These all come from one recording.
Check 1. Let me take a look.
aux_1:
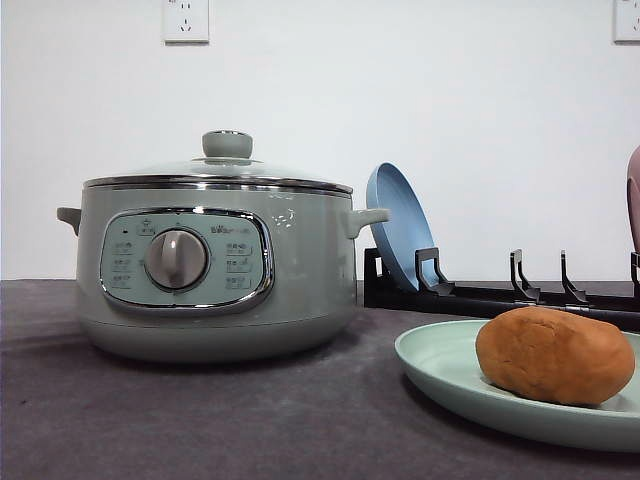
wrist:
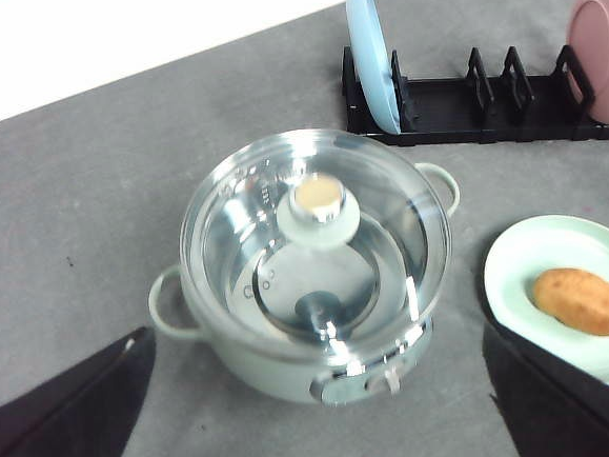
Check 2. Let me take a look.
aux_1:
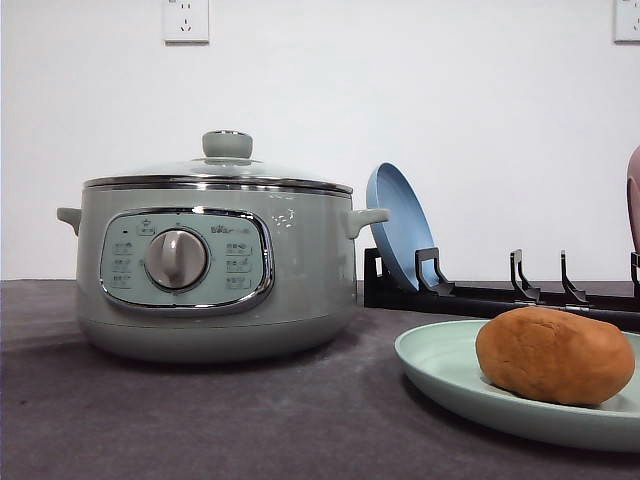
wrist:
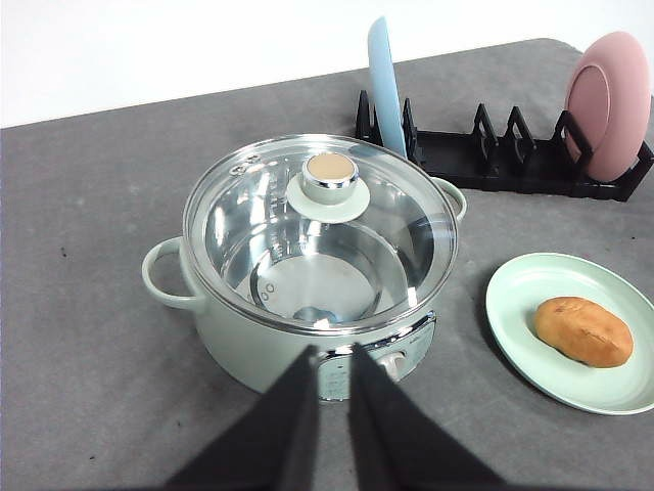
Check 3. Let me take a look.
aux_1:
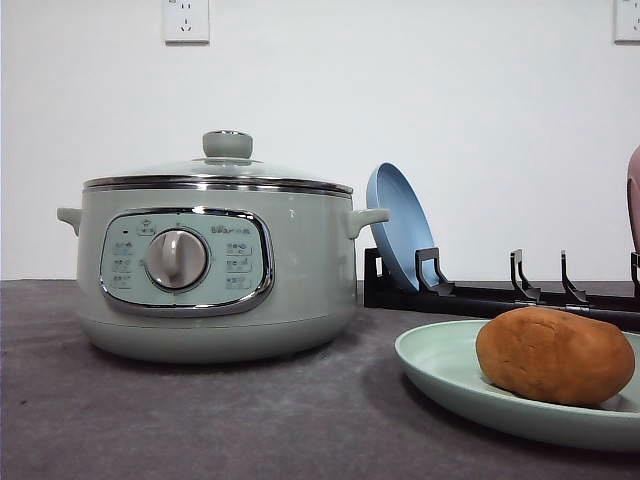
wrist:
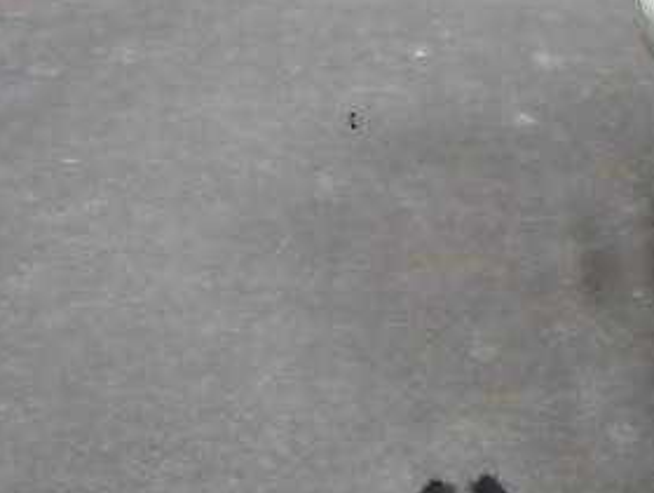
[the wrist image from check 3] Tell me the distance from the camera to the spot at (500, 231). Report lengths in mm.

398

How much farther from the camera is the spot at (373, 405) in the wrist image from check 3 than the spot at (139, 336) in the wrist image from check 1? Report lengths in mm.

196

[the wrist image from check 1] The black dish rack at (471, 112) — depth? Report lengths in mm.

695

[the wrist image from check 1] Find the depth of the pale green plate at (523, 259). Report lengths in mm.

566

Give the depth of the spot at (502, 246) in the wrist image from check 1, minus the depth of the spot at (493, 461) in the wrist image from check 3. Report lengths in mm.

266

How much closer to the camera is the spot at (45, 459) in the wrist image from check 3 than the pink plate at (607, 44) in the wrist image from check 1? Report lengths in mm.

276

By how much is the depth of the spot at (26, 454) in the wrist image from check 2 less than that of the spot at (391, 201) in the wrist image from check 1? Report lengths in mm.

107

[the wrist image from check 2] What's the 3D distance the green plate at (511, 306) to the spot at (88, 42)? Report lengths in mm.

675

